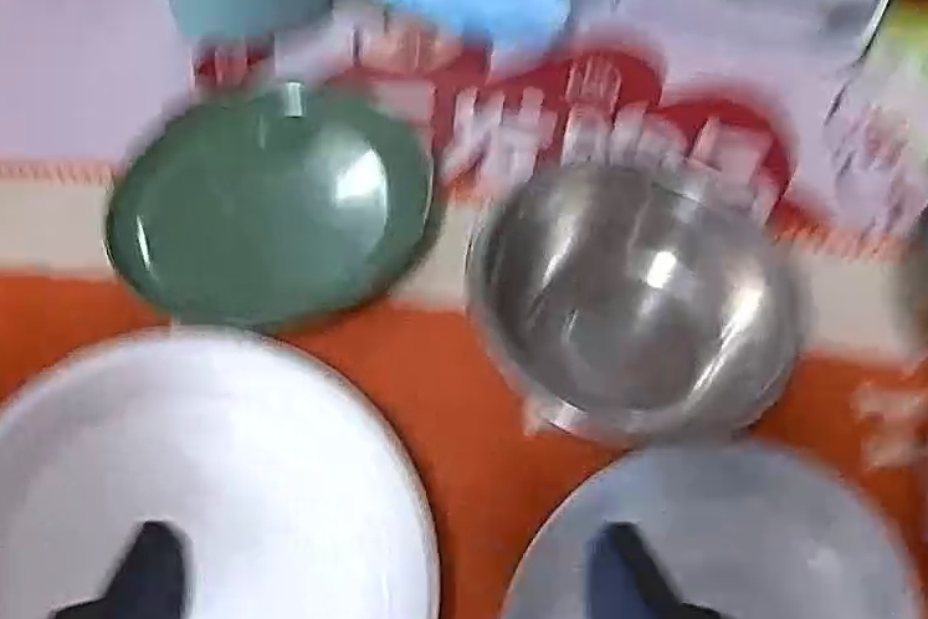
In a vertically flipped version of this photo, is the green plate at column 283, row 205 on the right or left?
left
Of left or right, which half of the picture lacks the part of the grey plate at column 753, row 531?
left
